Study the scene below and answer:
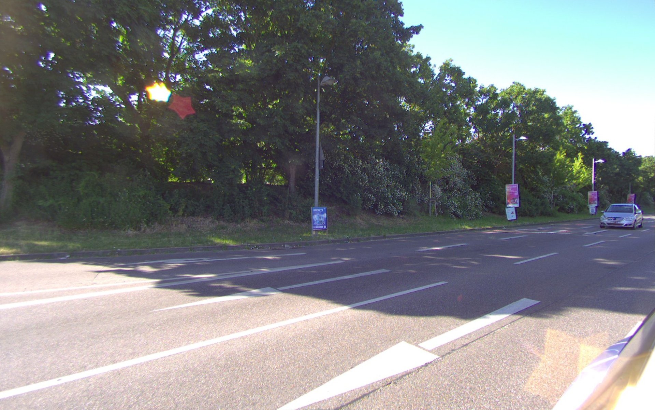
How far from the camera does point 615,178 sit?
4798cm

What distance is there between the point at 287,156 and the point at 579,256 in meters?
11.3

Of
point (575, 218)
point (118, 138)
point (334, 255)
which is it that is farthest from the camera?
point (575, 218)

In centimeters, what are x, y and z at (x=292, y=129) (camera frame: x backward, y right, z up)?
(-1486, -132, 301)

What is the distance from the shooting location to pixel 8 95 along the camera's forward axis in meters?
9.29

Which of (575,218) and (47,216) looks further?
(575,218)

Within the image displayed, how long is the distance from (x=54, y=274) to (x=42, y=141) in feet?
31.0

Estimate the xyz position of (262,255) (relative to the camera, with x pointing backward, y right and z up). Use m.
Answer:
(-9.66, -1.74, -1.48)

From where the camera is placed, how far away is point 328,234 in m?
13.5

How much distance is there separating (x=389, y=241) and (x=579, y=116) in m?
47.8

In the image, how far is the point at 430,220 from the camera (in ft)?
69.6

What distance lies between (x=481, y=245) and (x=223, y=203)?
33.9ft

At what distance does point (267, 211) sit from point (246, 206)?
1.76m

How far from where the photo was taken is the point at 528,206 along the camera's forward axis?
30806 mm

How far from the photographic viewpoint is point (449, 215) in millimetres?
23344

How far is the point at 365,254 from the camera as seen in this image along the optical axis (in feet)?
32.3

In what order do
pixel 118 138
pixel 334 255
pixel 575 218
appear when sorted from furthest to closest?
pixel 575 218, pixel 118 138, pixel 334 255

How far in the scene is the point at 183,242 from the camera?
35.4ft

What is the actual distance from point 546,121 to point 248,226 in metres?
27.2

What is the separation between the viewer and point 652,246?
12.1m

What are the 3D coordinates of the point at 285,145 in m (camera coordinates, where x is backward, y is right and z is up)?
(-15.46, -1.71, 2.44)

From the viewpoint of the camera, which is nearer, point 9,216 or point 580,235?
point 9,216
